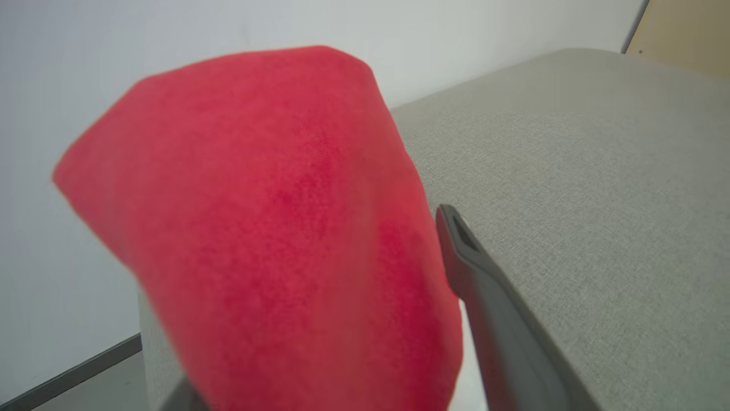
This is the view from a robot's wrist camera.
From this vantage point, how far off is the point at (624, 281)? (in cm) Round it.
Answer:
I'd say 20 cm.
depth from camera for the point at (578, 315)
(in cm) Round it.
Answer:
Around 19 cm.
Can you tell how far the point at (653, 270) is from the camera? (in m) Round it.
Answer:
Approximately 0.21 m.
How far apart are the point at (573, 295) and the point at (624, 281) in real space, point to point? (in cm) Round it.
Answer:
Roughly 5 cm in a straight line.
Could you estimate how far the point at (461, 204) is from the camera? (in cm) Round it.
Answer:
Approximately 26 cm.
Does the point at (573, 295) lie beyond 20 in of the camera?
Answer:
No
